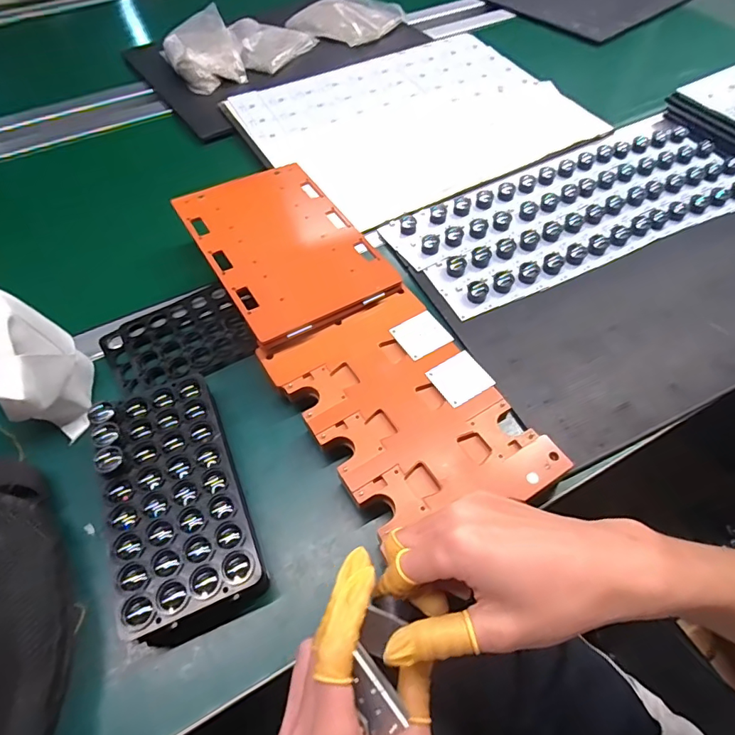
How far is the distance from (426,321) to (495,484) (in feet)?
0.561

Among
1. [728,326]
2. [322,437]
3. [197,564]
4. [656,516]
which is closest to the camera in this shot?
[197,564]

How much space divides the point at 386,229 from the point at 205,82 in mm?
444

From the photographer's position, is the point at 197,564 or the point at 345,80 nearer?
the point at 197,564

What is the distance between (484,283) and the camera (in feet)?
1.689

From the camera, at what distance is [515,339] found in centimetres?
49.8

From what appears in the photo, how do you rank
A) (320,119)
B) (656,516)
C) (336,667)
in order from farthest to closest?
(656,516), (320,119), (336,667)

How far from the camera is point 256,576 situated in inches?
13.49

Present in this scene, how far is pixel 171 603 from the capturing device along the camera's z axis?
0.331 meters

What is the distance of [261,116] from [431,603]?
0.704 metres

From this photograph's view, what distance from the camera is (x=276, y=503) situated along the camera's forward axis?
0.407 meters

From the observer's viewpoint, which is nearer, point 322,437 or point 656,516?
point 322,437

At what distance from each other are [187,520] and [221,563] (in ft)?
0.146

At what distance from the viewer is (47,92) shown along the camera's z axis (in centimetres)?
182.9

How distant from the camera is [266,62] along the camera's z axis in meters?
0.803

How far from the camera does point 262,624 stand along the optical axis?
355 mm

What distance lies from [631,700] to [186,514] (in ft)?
1.423

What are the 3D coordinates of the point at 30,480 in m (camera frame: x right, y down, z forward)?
(-0.285, 0.096, 0.401)

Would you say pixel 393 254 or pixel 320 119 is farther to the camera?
pixel 320 119

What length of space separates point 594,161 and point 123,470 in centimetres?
67.0

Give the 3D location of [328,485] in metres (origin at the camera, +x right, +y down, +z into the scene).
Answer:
(-0.035, 0.104, 0.418)

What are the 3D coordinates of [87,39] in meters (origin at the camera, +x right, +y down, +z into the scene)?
(-1.030, -1.208, 1.747)

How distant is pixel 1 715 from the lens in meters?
0.324
